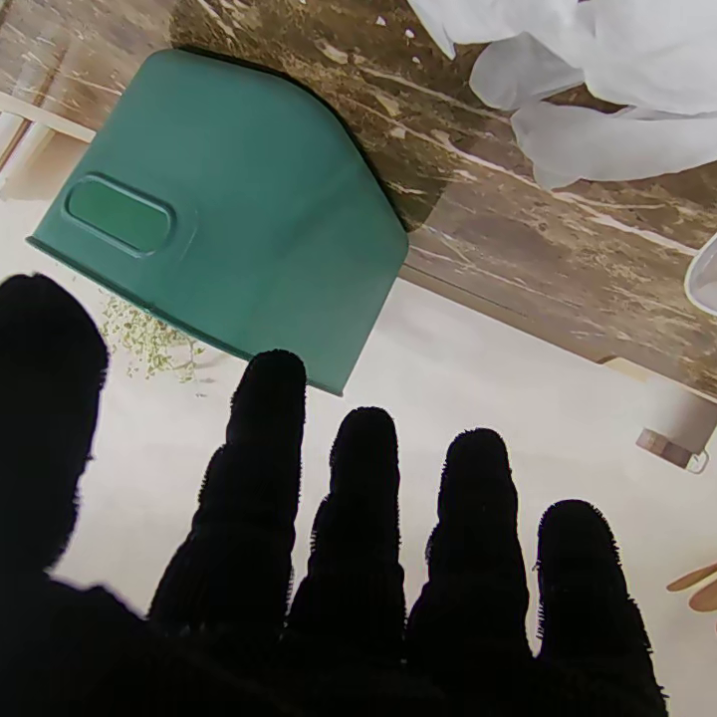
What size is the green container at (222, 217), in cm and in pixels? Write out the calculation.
Physical size ≈ 24.1 cm
Opposite edges: (97, 133), (390, 287)
Size in the image = √((390 − 97)² + (287 − 133)²) = 331 px
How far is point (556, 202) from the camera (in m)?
0.274
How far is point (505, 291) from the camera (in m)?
0.470
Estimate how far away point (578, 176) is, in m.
0.216
